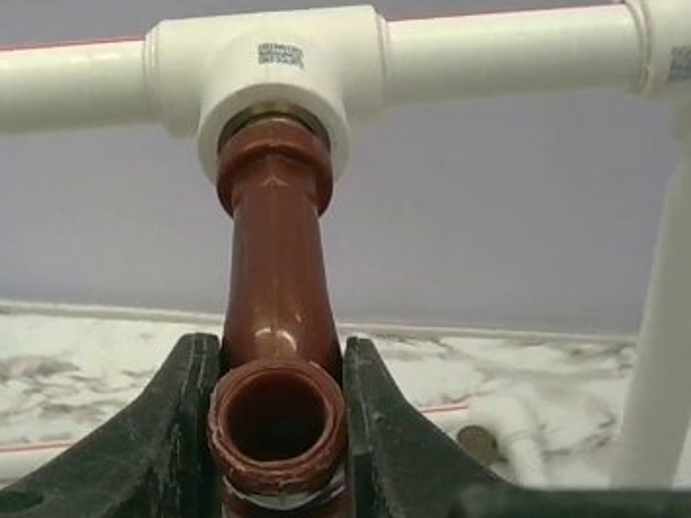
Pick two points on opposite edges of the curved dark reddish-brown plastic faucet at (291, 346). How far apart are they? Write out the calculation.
True size ≈ 2.0 cm
Edge pixels: (223, 348), (340, 346)
Apparent size = √((340 − 223)² + (348 − 346)²) = 117 px
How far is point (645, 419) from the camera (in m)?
0.295
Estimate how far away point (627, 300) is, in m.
0.660
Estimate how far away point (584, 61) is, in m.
0.206
